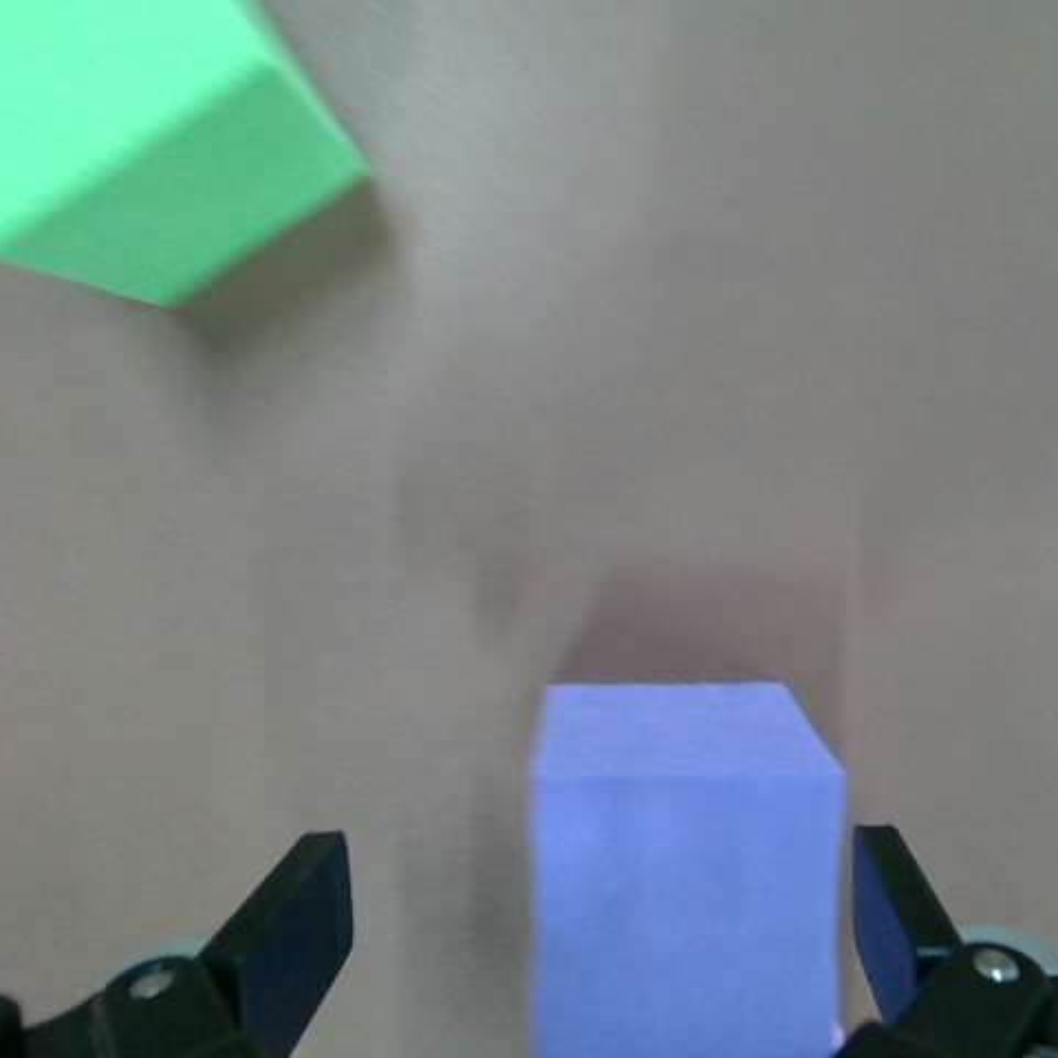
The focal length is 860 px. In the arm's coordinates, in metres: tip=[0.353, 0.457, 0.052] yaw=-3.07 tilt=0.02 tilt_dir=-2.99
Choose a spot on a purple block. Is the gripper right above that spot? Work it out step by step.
Purple block: pixel (688, 799)
Spot straight below the gripper: (601, 842)
Gap right in the image ≈ 0.017 m
Gap up in the image ≈ 0.011 m
Image right, in the arm's axes = (cos(yaw), sin(yaw)) = (cos(-3.07), sin(-3.07)) = (-0.997, -0.072)
Image up, in the arm's axes = (-sin(yaw), cos(yaw)) = (0.072, -0.997)
Move = gap right · image right + gap up · image up = 0.017 · (-0.997, -0.072) + 0.011 · (0.072, -0.997) = (-0.016, -0.012) m
Target = tip + move = (0.353, 0.457) + (-0.016, -0.012) = (0.337, 0.445) m
Length of the move = √((-0.016)² + (-0.012)²) = 0.02000 m
Lined up (within 0.02 m)? 0.02000 ≥ 0.02, so no
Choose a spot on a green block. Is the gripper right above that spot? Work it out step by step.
Green block: pixel (135, 142)
Spot straight below the gripper: (601, 842)
Gap right in the image ≈ -0.075 m
Gap up in the image ≈ 0.128 m
Image right, in the arm's axes = (cos(yaw), sin(yaw)) = (cos(-3.07), sin(-3.07)) = (-0.997, -0.072)
Image up, in the arm's axes = (-sin(yaw), cos(yaw)) = (0.072, -0.997)
Move = gap right · image right + gap up · image up = -0.075 · (-0.997, -0.072) + 0.128 · (0.072, -0.997) = (0.084, -0.122) m
Target = tip + move = (0.353, 0.457) + (0.084, -0.122) = (0.437, 0.335) m
Length of the move = √(0.084² + (-0.122)²) = 0.148 m
Lined up (within 0.02 m)? 0.148 ≥ 0.02, so no
